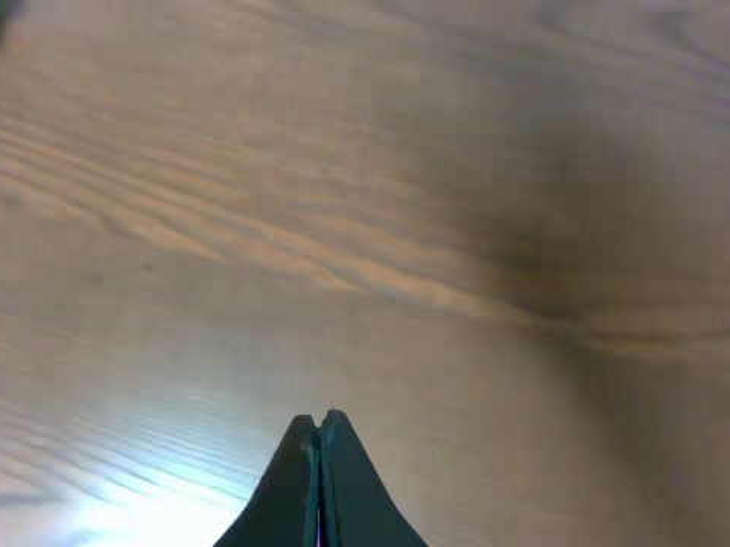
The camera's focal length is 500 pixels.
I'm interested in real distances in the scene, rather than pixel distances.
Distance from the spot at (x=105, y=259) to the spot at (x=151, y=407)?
Roughly 11.4cm.
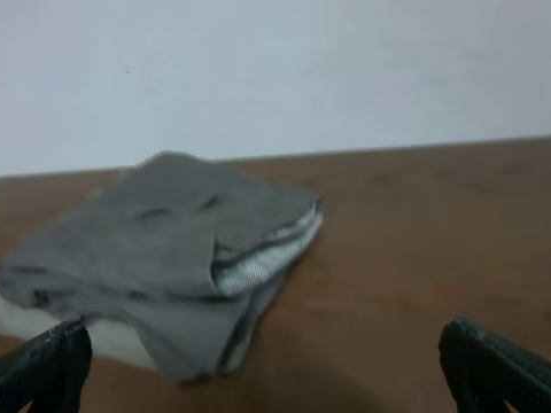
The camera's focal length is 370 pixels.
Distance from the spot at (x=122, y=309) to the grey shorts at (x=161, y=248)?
Roughly 5.1cm.
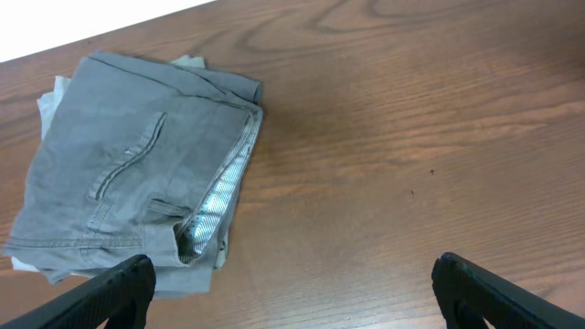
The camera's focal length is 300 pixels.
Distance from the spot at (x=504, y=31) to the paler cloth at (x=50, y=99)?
Roughly 68.3cm.
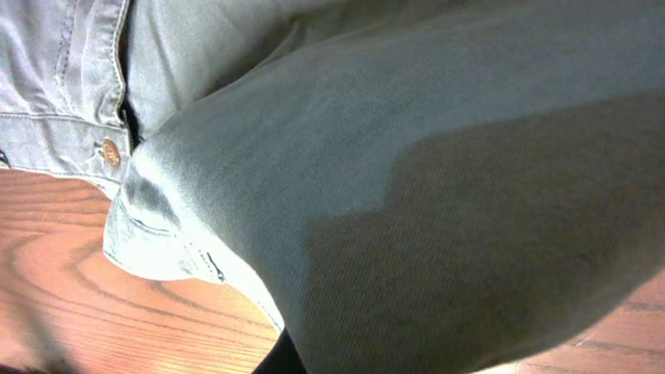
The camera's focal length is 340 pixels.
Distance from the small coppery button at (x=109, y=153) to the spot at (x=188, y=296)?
Roughly 11.0cm.
